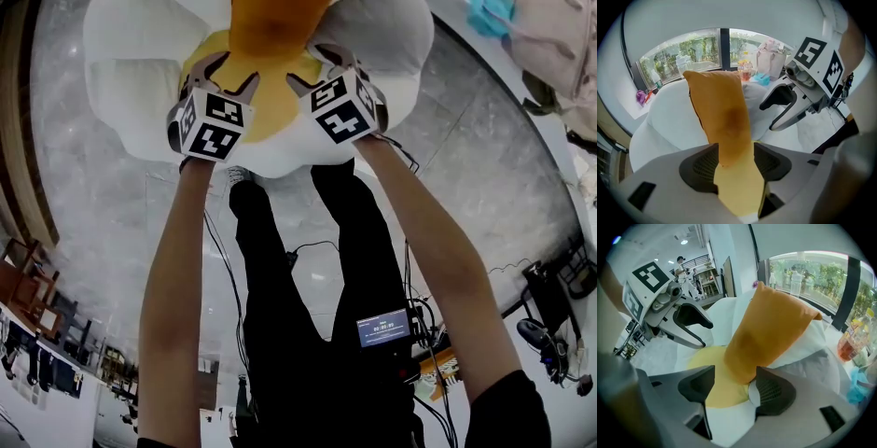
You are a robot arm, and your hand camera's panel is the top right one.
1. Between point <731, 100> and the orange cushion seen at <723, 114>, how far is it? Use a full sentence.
A straight line from the orange cushion seen at <723, 114> to point <731, 100> would be 0.049 meters long.
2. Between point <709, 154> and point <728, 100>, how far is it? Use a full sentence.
A straight line from point <728, 100> to point <709, 154> would be 0.156 meters long.
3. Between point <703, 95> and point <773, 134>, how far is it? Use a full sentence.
A straight line from point <773, 134> to point <703, 95> would be 0.390 meters long.
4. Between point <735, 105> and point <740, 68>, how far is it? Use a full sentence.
A straight line from point <740, 68> to point <735, 105> would be 0.368 meters long.
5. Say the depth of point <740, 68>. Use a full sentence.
In this image, the depth of point <740, 68> is roughly 0.427 meters.
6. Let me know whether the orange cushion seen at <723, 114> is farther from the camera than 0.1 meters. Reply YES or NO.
YES
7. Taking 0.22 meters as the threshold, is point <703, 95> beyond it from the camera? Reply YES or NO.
NO
